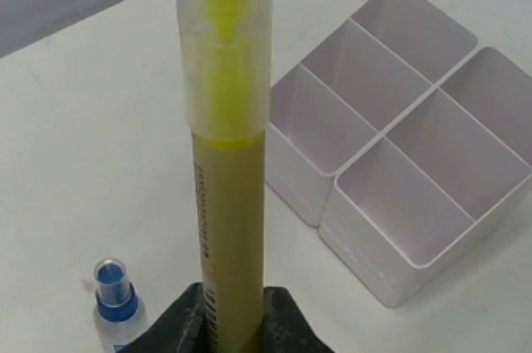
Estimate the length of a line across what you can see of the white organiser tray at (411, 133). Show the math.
Physical size ≈ 18.9 cm
Opposite edges: (314, 224), (494, 50)
Apparent size = sqrt((494 - 314)^2 + (224 - 50)^2) = 250 px
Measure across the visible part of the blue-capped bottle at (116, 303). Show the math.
Physical size ≈ 2.5 cm
Opposite edges: (95, 311), (138, 295)
Apparent size = sqrt((138 - 95)^2 + (311 - 295)^2) = 46 px
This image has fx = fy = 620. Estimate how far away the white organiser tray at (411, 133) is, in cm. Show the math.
Depth = focal length * physical size / apparent size = 620 * 18.9 / 250 = 46.9 cm
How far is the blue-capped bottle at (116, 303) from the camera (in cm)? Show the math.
Depth = focal length * physical size / apparent size = 620 * 2.5 / 46 = 33.7 cm
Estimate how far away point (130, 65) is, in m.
0.600
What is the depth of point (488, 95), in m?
0.462
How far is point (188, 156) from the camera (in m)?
0.544
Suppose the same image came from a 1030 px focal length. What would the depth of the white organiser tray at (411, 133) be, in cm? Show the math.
Depth = focal length * physical size / apparent size = 1030 * 18.9 / 250 = 77.9 cm
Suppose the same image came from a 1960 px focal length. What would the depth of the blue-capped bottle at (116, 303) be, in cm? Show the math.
Depth = focal length * physical size / apparent size = 1960 * 2.5 / 46 = 106.5 cm
